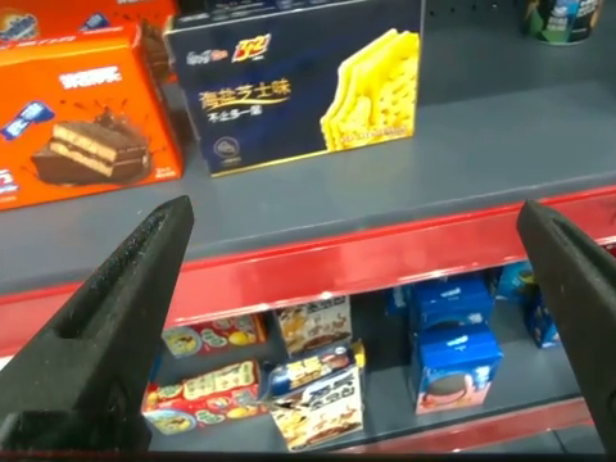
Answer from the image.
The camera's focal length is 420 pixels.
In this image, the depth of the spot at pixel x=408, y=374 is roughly 0.623 meters.
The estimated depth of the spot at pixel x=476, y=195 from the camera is 0.278 meters.
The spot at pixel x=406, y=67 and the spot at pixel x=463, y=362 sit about 0.362 meters from each other.
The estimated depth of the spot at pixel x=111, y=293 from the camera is 0.090 meters.
